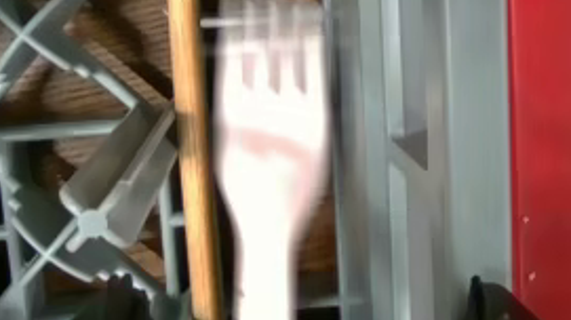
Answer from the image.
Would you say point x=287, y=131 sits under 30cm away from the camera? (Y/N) Y
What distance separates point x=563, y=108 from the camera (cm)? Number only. 19.9
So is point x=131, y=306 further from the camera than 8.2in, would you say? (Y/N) N
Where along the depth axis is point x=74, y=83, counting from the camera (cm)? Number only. 18.4
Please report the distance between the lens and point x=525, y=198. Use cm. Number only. 20.5
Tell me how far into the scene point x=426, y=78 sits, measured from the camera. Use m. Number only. 0.100
